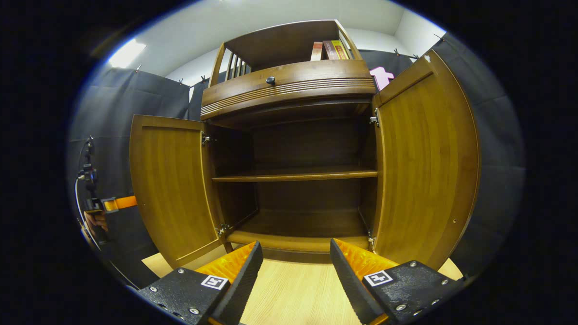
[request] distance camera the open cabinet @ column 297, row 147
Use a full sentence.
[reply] The distance from the camera to the open cabinet @ column 297, row 147 is 32.0 inches.
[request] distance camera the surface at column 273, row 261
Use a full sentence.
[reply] The distance from the camera to the surface at column 273, row 261 is 19.2 inches.
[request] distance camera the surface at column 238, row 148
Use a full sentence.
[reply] The distance from the camera to the surface at column 238, row 148 is 27.7 inches.
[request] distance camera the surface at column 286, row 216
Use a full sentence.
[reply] The distance from the camera to the surface at column 286, row 216 is 31.1 inches.
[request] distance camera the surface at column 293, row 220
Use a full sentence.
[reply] The distance from the camera to the surface at column 293, row 220 is 28.2 inches.
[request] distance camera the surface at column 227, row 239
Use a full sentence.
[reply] The distance from the camera to the surface at column 227, row 239 is 20.7 inches.
